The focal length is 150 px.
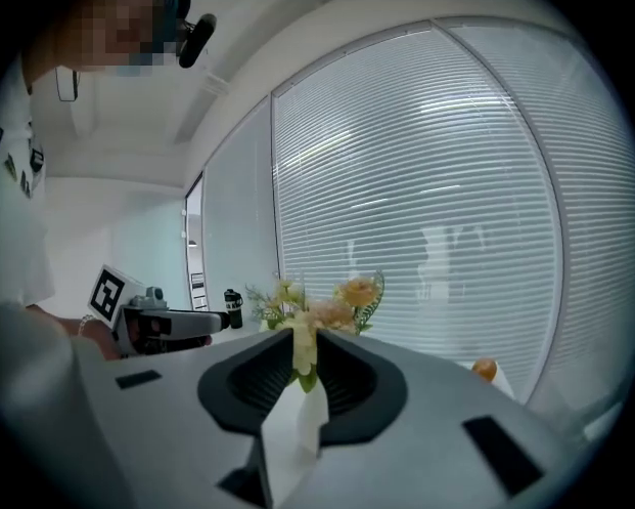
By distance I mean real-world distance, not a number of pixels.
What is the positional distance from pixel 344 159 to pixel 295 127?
383 millimetres

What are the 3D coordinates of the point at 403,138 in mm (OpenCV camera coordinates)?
(293, -391, 412)

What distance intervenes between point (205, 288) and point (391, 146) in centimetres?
180.6

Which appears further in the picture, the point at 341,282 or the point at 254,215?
the point at 254,215

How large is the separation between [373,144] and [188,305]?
2733 millimetres

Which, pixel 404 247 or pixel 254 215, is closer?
pixel 404 247

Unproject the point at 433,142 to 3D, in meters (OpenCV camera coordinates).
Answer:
(0.370, -0.354, 0.361)

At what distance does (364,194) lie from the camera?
50.7 cm

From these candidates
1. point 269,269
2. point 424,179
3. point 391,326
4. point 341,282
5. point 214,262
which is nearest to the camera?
point 424,179

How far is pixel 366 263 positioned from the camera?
516mm

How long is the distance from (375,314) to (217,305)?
1.319 meters

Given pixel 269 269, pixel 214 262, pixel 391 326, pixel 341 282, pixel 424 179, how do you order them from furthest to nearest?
pixel 214 262, pixel 269 269, pixel 341 282, pixel 391 326, pixel 424 179

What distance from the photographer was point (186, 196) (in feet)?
5.968

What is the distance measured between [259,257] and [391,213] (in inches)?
26.97

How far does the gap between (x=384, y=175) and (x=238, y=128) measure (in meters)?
1.260

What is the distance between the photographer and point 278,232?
737 mm

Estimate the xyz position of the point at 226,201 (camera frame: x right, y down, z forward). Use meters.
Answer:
(-0.687, -0.403, 1.031)

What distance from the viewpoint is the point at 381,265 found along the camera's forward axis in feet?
1.599

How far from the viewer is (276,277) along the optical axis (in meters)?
0.753

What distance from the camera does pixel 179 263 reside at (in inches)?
69.66

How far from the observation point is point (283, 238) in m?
0.720

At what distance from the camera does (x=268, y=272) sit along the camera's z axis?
30.97 inches

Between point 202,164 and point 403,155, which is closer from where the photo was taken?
point 403,155
